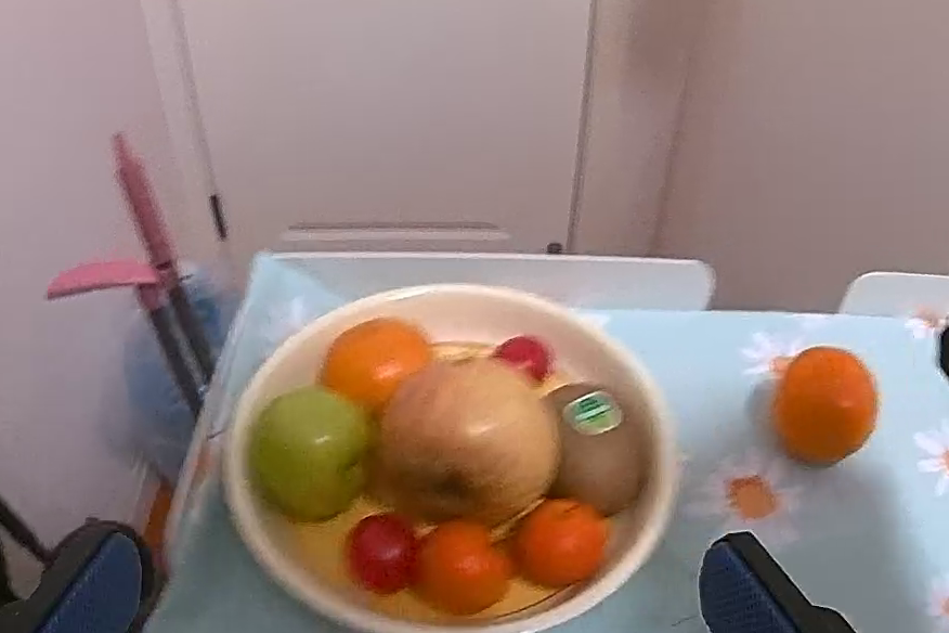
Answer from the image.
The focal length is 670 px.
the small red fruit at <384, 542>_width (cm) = 2.8
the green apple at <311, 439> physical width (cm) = 4.9
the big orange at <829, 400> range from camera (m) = 0.284
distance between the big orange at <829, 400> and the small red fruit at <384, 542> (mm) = 223
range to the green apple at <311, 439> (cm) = 26.6
